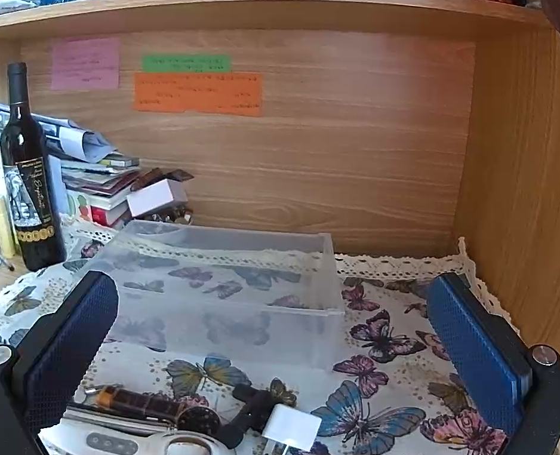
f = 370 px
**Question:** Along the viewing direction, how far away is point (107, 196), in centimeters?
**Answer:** Maybe 48.6 centimeters.

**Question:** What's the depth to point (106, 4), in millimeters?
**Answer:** I'd say 278 millimeters.

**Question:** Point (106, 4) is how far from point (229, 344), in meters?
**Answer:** approx 0.347 meters

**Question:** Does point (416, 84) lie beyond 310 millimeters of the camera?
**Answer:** Yep.

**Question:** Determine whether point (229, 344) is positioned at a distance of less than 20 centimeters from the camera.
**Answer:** Nope.

